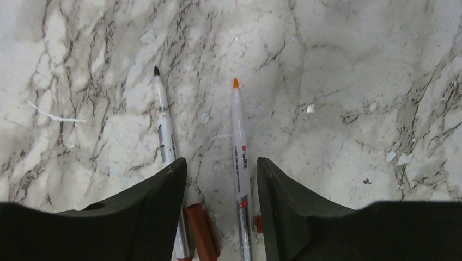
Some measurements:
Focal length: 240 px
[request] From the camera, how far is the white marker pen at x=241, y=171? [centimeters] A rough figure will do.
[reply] 16
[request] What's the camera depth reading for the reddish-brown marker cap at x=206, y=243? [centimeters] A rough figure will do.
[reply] 15
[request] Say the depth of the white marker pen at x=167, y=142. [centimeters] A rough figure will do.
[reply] 16
